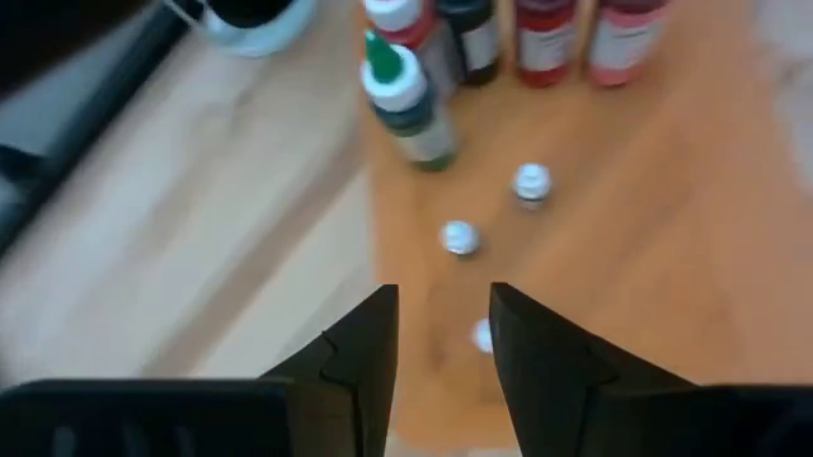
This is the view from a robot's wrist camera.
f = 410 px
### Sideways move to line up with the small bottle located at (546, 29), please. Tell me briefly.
Approximately 2.5 inches right.

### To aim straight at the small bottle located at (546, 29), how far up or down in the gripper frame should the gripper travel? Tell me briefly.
Roughly 3.3 inches up.

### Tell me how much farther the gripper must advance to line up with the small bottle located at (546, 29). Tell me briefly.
I'd say 5.8 inches.

